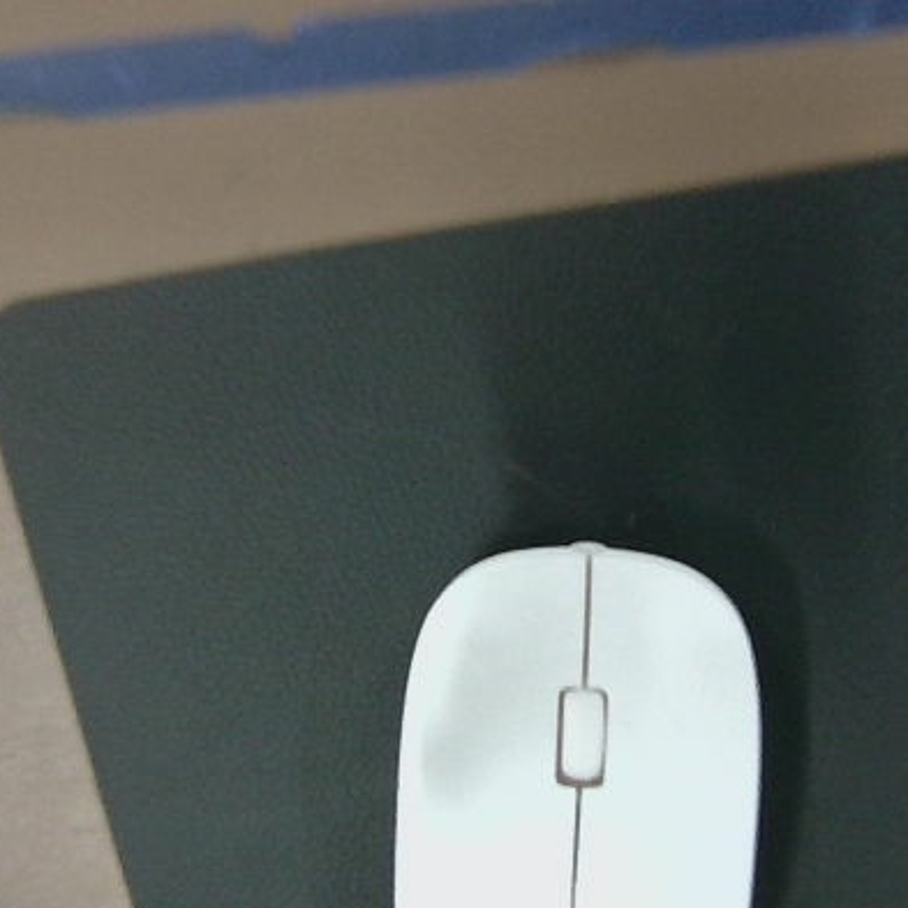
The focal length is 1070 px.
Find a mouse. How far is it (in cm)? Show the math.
Location: (578, 763)
Edge pixels: (396, 822), (756, 832)
Size in pixels = sqrt((756 - 396)^2 + (832 - 822)^2) = 360 px
Physical size ≈ 5.8 cm
Distance = focal length * physical size / size in pixels = 1070 * 5.8 / 360 = 17.2 cm
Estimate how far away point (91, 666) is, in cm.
18.7
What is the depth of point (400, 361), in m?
0.171
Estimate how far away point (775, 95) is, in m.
0.160
